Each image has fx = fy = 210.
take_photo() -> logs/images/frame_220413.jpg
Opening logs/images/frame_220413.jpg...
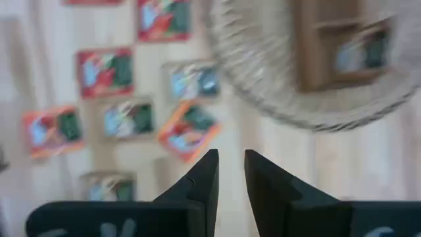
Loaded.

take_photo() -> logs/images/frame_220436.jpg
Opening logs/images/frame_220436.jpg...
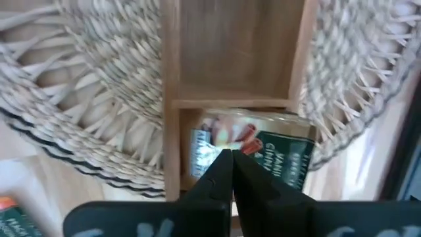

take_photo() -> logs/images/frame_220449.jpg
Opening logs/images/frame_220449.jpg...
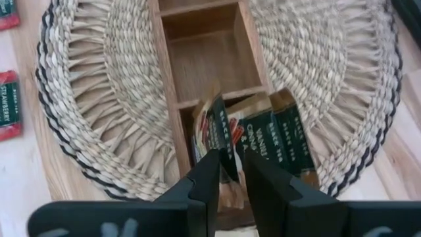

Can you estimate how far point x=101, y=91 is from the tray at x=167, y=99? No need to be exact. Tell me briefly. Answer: 4 inches or so.
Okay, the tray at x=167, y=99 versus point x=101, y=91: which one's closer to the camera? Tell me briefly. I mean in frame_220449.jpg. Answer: Looks like the tray at x=167, y=99.
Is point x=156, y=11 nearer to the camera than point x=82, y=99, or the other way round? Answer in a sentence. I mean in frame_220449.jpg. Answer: That's point x=156, y=11.
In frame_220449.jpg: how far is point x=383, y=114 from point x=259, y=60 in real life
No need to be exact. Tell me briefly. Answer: Just about 6 inches.
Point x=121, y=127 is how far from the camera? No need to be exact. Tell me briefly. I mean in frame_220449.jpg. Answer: Looks like 8 inches.
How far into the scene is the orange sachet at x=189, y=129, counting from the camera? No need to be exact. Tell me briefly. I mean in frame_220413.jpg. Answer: Somewhere near 12 inches.
